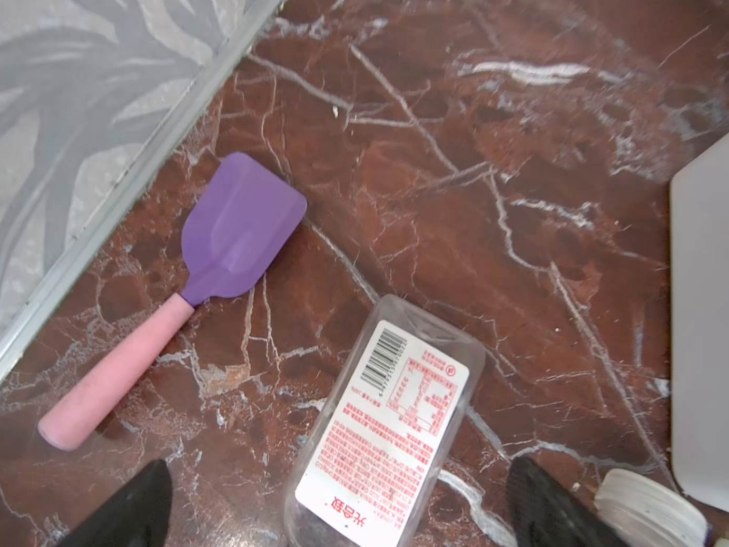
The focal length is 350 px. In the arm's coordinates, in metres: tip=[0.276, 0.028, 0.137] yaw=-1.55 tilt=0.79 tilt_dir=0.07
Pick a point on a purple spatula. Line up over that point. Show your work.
Purple spatula: at (247, 213)
Going straight down, the gripper lands at: (344, 449)
Error right in the image ~ -0.064 m
Error up in the image ~ 0.135 m
Image right, in the arm's axes = (cos(yaw), sin(yaw)) = (cos(-1.55), sin(-1.55)) = (0.021, -1.000)
Image up, in the arm's axes = (-sin(yaw), cos(yaw)) = (1.000, 0.021)
Move = error right * image right + error up * image up = -0.064 * (0.021, -1.000) + 0.135 * (1.000, 0.021) = (0.134, 0.067) m
New position = tip + move = (0.276, 0.028) + (0.134, 0.067) = (0.410, 0.095) m
Length of the move = sqrt(0.134**2 + 0.067**2) = 0.150 m
Lined up before the move (within 0.02 m)? 0.150 >= 0.02, so no
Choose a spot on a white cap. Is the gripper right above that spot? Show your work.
White cap: at (637, 492)
Going straight down, the gripper lands at: (344, 449)
Error right in the image ~ 0.142 m
Error up in the image ~ -0.020 m
Image right, in the arm's axes = (cos(yaw), sin(yaw)) = (cos(-1.55), sin(-1.55)) = (0.021, -1.000)
Image up, in the arm's axes = (-sin(yaw), cos(yaw)) = (1.000, 0.021)
Move = error right * image right + error up * image up = 0.142 * (0.021, -1.000) + (-0.020) * (1.000, 0.021) = (-0.017, -0.142) m
New position = tip + move = (0.276, 0.028) + (-0.017, -0.142) = (0.259, -0.114) m
Length of the move = sqrt((-0.017)**2 + (-0.142)**2) = 0.143 m
Lined up (within 0.02 m)? 0.143 >= 0.02, so no
